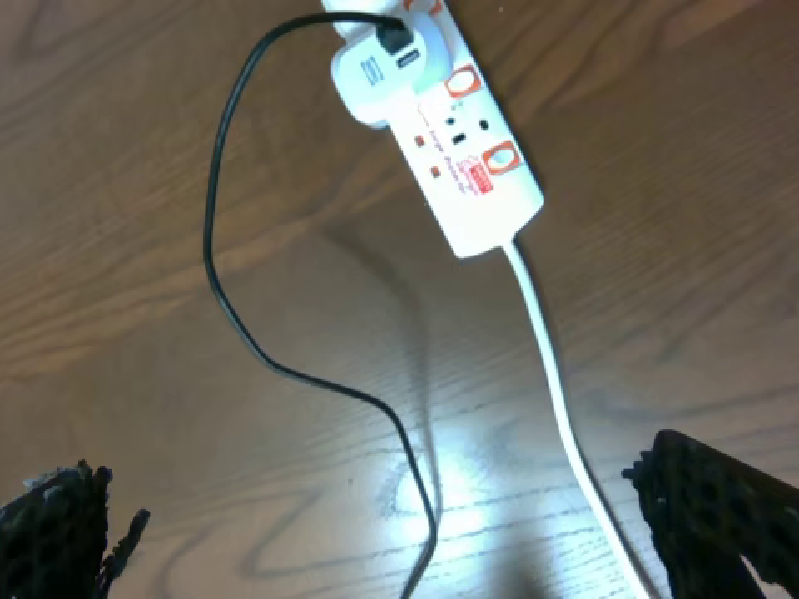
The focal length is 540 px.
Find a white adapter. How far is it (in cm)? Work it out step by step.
Position in the image: (411, 85)
Opposite edges: (388, 41), (494, 248)
Span in the image = sqrt((494 - 388)^2 + (248 - 41)^2) = 233 px
True span ≈ 14.1 cm
Distance from the camera = focal length * true span / span in the image = 540 * 14.1 / 233 = 32.7 cm
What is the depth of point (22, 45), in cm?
44.2
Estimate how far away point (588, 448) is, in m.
0.374
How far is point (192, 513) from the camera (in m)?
0.462
